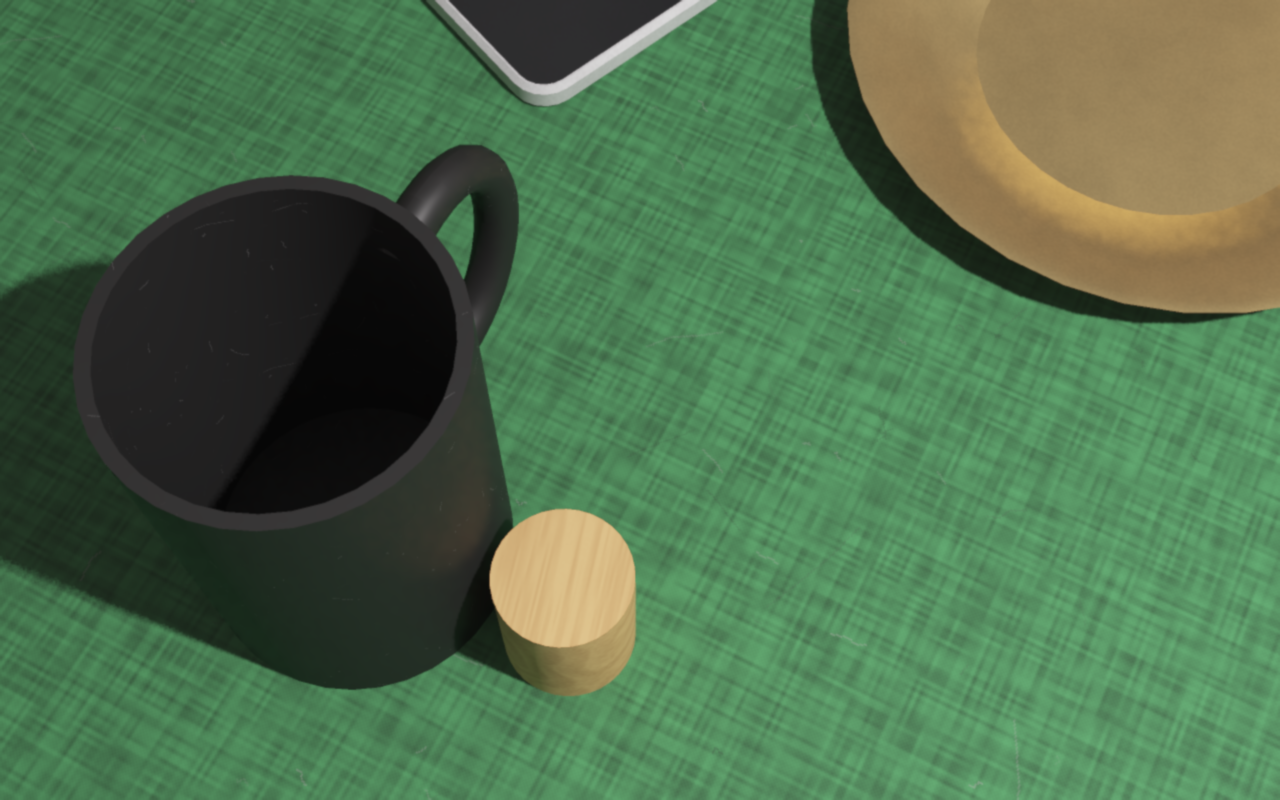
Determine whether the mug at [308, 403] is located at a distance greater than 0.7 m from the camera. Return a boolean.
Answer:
false
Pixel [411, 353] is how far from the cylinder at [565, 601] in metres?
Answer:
approx. 0.065 m
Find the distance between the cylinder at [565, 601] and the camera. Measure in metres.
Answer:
approx. 0.329 m
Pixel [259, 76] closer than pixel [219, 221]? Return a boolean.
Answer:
false
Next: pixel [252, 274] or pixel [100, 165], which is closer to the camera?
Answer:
pixel [252, 274]
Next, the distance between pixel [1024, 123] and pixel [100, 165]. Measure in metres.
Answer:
approx. 0.239 m
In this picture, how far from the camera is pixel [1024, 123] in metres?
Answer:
approx. 0.419 m
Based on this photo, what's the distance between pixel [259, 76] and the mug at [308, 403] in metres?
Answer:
approx. 0.105 m
